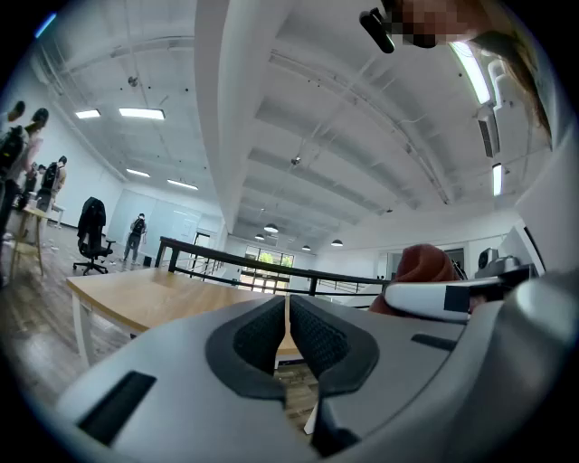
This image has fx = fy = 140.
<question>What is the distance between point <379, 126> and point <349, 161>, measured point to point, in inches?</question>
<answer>45.0 in</answer>
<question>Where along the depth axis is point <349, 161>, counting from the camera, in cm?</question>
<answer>300.8 cm</answer>
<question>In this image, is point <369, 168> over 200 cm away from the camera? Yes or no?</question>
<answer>yes</answer>
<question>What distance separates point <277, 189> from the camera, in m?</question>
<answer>5.163 m</answer>
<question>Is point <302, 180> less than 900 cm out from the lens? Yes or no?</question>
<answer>yes</answer>
